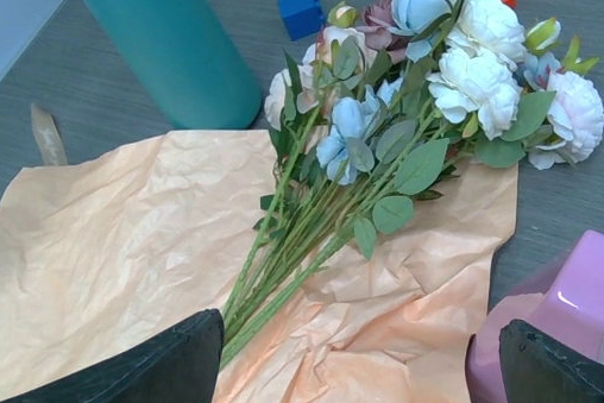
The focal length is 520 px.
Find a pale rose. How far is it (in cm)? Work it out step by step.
Pixel: (489, 29)
Edge pixels: (460, 16), (524, 43)
Size in the image = sqrt((524 - 460)^2 + (43 - 16)^2) = 69 px
Physical size: about 5.1 cm
Distance from the camera = focal length * physical size / size in the image = 520 * 5.1 / 69 = 38.4 cm
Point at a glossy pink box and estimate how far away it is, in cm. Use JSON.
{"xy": [601, 284], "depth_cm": 19.5}
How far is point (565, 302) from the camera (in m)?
0.198
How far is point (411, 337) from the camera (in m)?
0.399
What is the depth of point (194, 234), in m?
0.489
